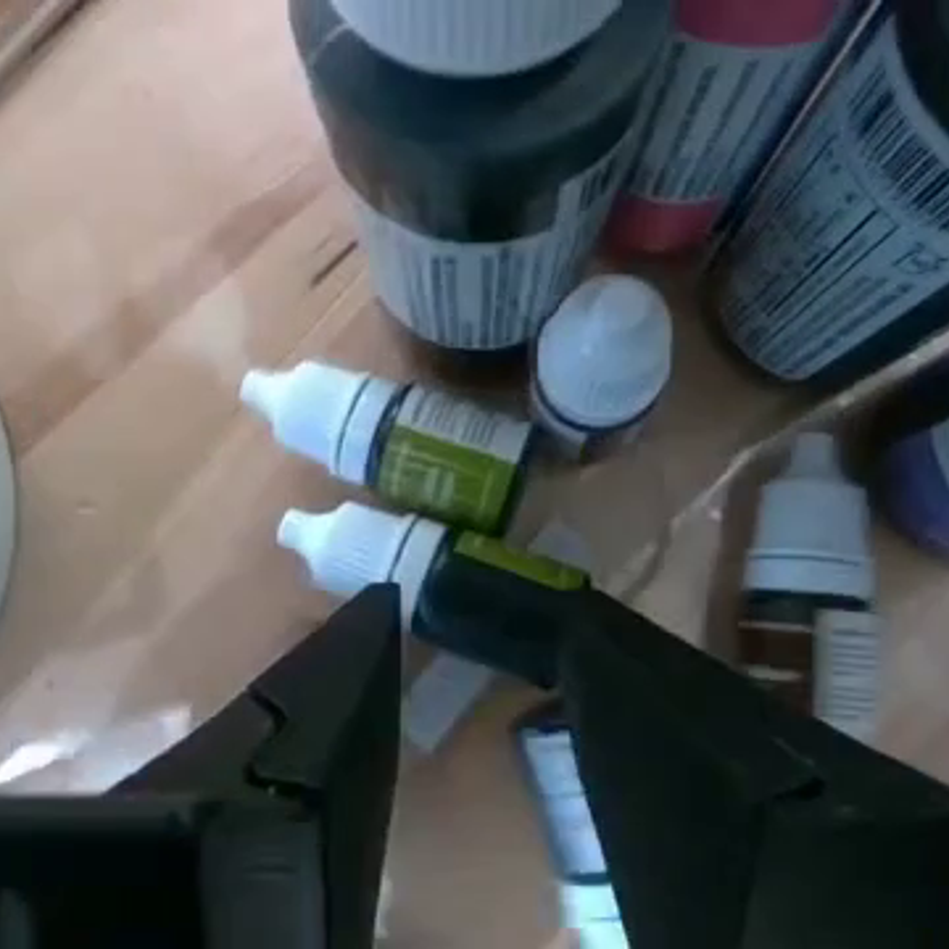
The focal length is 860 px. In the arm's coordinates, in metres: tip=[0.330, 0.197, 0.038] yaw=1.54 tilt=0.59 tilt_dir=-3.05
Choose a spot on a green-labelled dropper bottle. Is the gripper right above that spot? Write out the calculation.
Green-labelled dropper bottle: pixel (452, 591)
Where the gripper would land: (496, 640)
Error right in the image: about -0.006 m
Error up in the image: about 0.008 m
Image right, in the arm's axes = (cos(yaw), sin(yaw)) = (cos(1.54), sin(1.54)) = (0.031, 1.000)
Image up, in the arm's axes = (-sin(yaw), cos(yaw)) = (-1.000, 0.031)
Move = error right * image right + error up * image up = -0.006 * (0.031, 1.000) + 0.008 * (-1.000, 0.031) = (-0.008, -0.006) m
Goal = tip + move = (0.330, 0.197) + (-0.008, -0.006) = (0.322, 0.191) m
Length of the move = sqrt((-0.008)^2 + (-0.006)^2) = 0.010 m
Lined up (within 0.02 m)? 0.010 < 0.02, so yes
